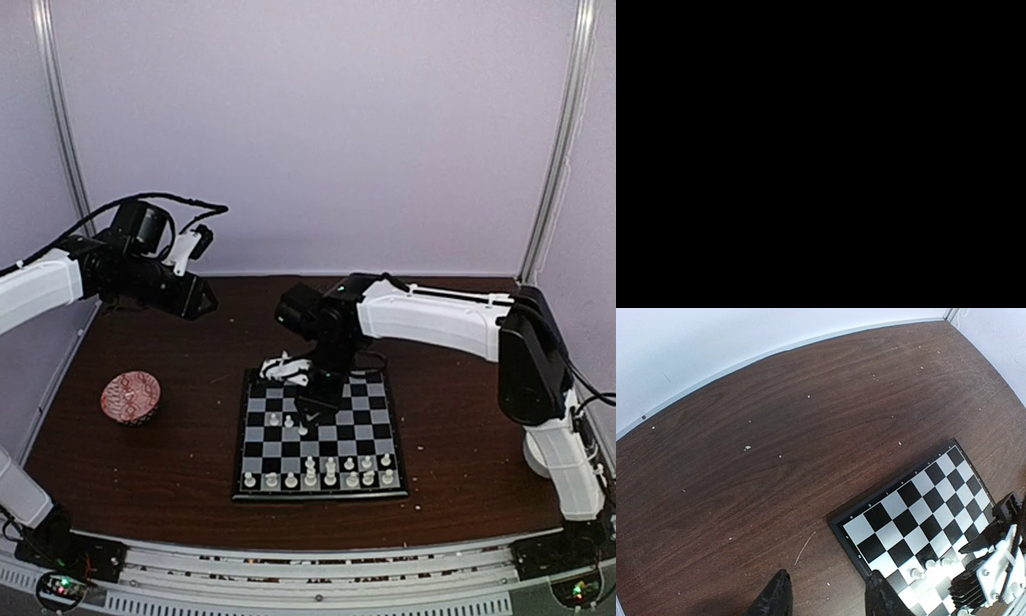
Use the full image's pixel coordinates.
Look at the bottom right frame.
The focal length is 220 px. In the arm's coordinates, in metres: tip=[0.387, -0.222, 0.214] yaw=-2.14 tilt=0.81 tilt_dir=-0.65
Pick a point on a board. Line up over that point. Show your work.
Board: at (905, 508)
Going straight down, the gripper lands at: (815, 561)
Error right in the image: about 0.130 m
Error up in the image: about 0.074 m
Image right, in the arm's axes = (cos(yaw), sin(yaw)) = (cos(-2.14), sin(-2.14)) = (-0.539, -0.842)
Image up, in the arm's axes = (-sin(yaw), cos(yaw)) = (0.842, -0.539)
Move = error right * image right + error up * image up = 0.130 * (-0.539, -0.842) + 0.074 * (0.842, -0.539) = (-0.008, -0.149) m
Target = tip + move = (0.387, -0.222) + (-0.008, -0.149) = (0.379, -0.371) m
Distance to move = sqrt((-0.008)^2 + (-0.149)^2) = 0.149 m
Lined up to begin with (within 0.02 m)? 0.149 >= 0.02, so no
